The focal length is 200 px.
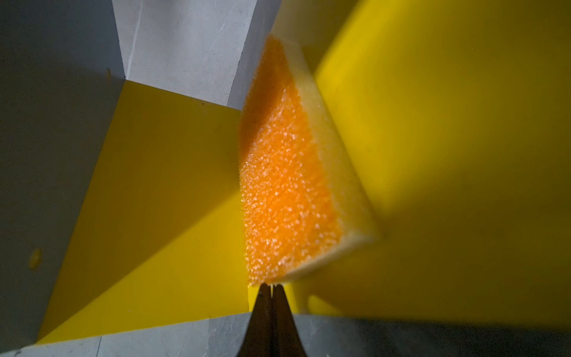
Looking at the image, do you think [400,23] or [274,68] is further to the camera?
[274,68]

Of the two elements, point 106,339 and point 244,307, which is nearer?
point 244,307

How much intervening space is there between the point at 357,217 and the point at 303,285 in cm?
5.6

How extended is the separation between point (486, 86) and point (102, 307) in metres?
0.193

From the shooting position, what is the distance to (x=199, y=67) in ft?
1.250

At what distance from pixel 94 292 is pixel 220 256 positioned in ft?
0.258

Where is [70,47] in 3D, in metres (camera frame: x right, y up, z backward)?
(-0.107, 0.065, -0.105)

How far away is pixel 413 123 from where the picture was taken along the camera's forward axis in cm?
5.6

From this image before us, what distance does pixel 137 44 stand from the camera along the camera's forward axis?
341mm

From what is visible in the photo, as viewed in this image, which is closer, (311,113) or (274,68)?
(311,113)

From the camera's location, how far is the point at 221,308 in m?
0.149

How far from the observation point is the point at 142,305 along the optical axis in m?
0.131

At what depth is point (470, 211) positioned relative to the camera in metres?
0.044

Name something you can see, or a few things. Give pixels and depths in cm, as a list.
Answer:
- orange sponge [284, 191]: 8.3 cm

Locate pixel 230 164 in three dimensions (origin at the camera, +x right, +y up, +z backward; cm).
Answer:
(-4.3, 1.4, -20.2)

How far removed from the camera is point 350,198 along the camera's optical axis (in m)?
0.064

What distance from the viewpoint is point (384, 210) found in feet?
0.204

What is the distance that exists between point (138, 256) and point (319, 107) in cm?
14.9
